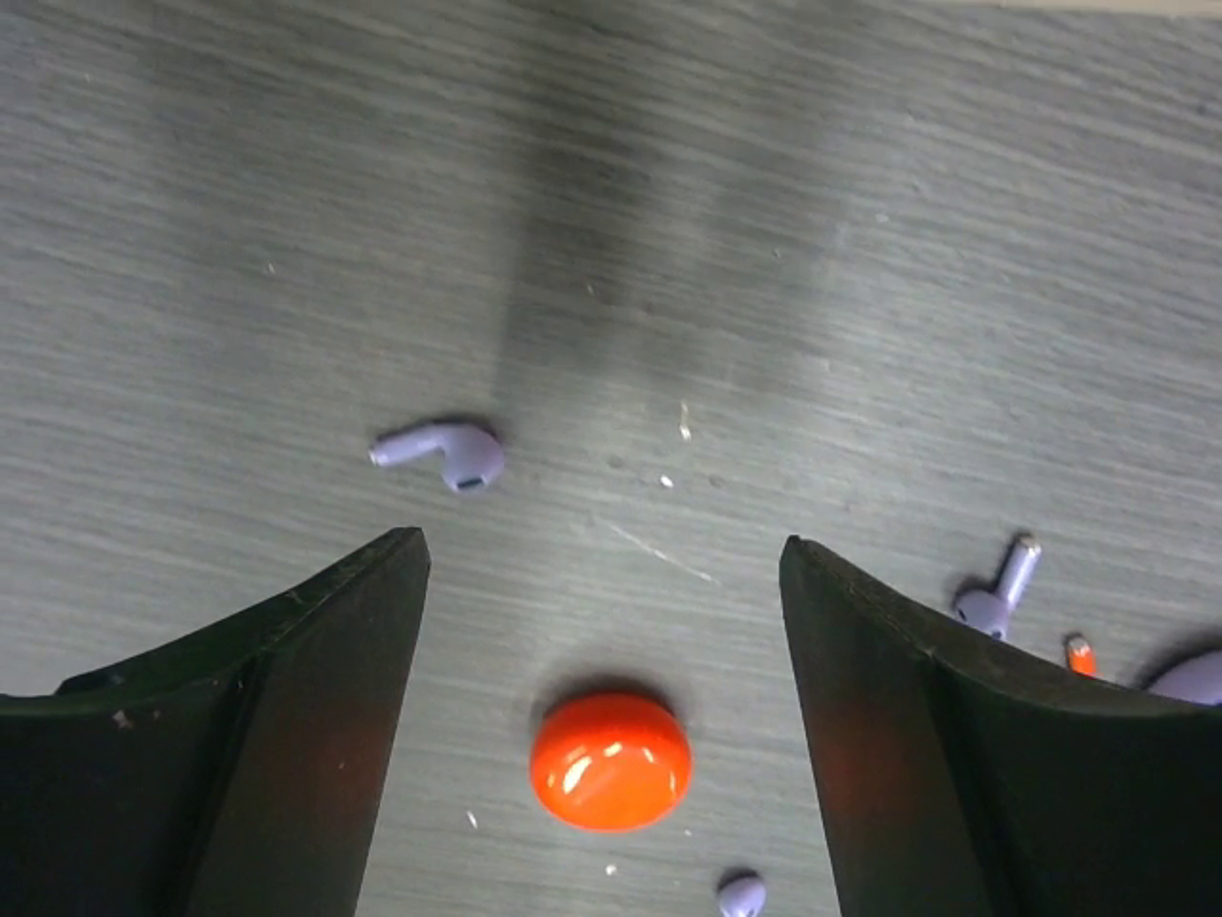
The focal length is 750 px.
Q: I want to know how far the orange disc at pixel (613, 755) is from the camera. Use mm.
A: 212 millimeters
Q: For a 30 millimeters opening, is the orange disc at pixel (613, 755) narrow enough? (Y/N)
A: N
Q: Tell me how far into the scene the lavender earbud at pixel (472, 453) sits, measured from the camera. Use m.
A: 0.182 meters
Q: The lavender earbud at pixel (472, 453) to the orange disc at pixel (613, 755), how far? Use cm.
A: 9.7 centimeters
